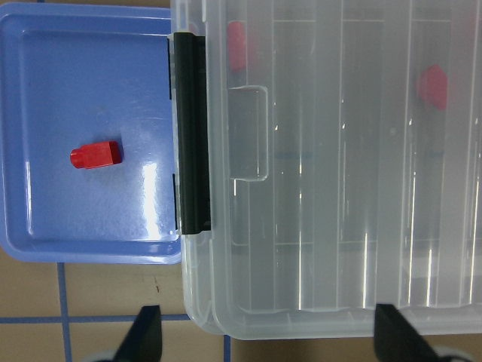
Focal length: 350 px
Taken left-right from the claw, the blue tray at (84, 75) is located 22 centimetres to the left.
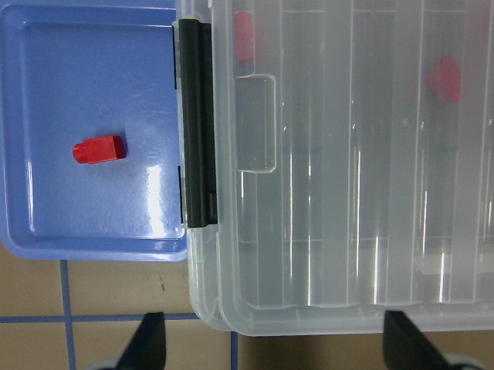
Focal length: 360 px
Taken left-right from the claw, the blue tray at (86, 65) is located 22 centimetres to the left.
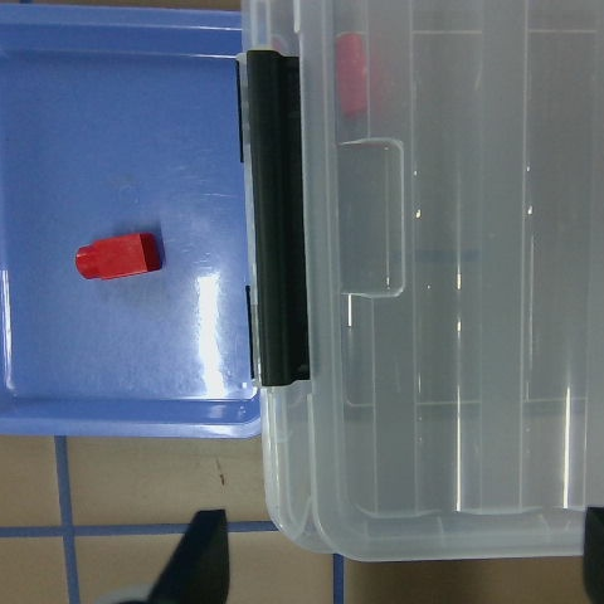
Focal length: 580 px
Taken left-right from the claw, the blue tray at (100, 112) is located 22 centimetres to the left.
